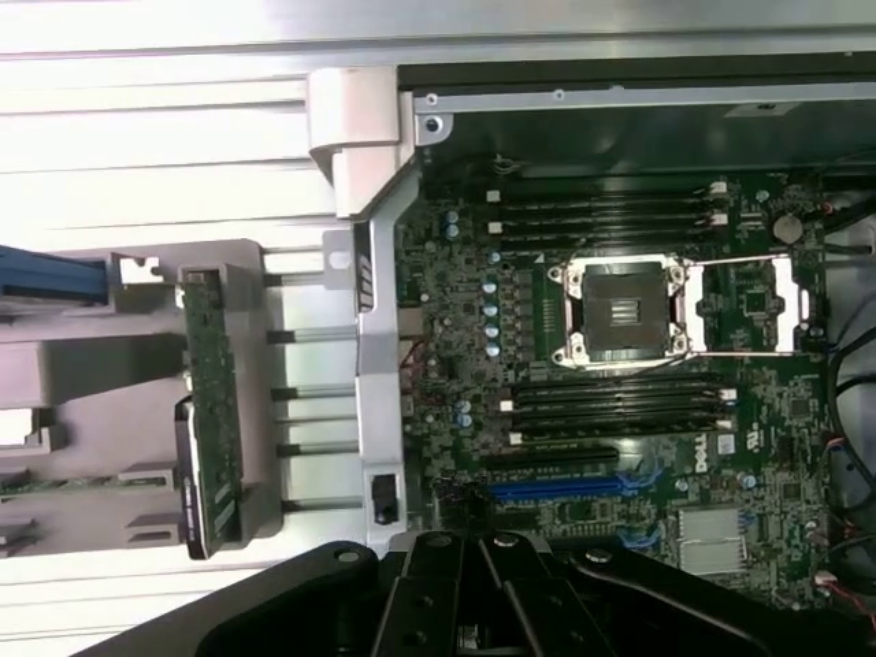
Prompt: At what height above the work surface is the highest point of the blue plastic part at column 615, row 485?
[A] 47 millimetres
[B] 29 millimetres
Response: [B] 29 millimetres

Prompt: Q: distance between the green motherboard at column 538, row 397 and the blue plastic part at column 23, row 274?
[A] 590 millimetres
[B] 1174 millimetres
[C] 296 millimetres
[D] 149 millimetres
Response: [C] 296 millimetres

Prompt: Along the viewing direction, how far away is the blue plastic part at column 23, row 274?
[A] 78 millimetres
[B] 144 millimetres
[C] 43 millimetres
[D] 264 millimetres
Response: [D] 264 millimetres

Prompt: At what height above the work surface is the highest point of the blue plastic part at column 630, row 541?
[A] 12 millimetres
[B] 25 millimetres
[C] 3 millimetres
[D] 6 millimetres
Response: [B] 25 millimetres

